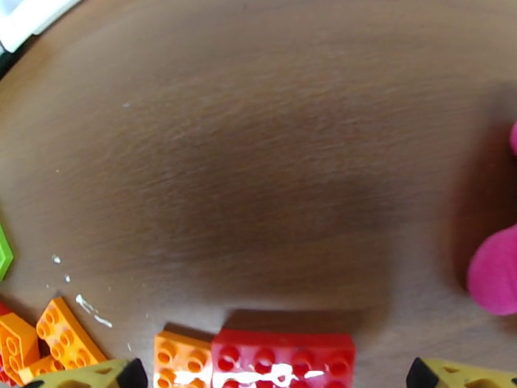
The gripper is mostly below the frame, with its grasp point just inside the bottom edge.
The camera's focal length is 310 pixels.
The red brick near (285, 368) appears at a camera distance of 0.125 m.
